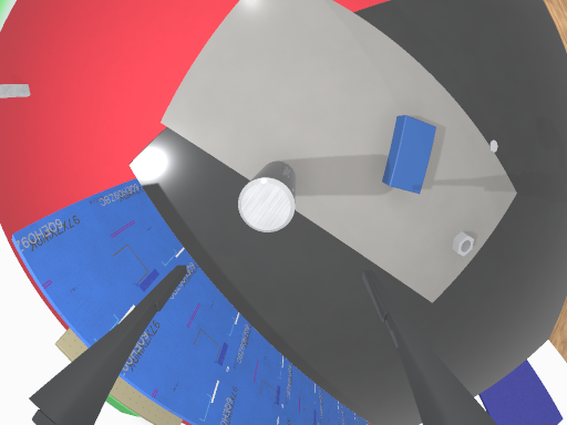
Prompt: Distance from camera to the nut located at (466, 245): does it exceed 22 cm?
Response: Yes

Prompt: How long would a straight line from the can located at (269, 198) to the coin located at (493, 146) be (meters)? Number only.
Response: 0.416

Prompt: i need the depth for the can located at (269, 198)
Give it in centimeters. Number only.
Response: 20.3

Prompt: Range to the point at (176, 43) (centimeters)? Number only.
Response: 95.4

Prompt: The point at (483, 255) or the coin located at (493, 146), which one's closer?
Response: coin located at (493, 146)

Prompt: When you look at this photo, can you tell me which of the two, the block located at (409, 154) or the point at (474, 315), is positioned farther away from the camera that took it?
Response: point at (474, 315)

